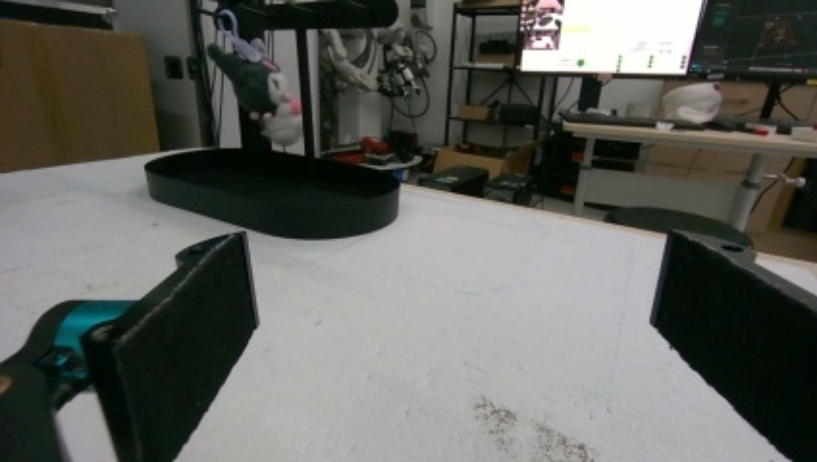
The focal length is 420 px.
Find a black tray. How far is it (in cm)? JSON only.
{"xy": [234, 181], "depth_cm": 50.2}
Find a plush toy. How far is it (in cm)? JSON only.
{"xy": [257, 77], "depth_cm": 44.3}
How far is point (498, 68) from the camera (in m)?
2.87
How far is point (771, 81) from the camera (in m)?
1.39
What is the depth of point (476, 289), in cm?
28.0
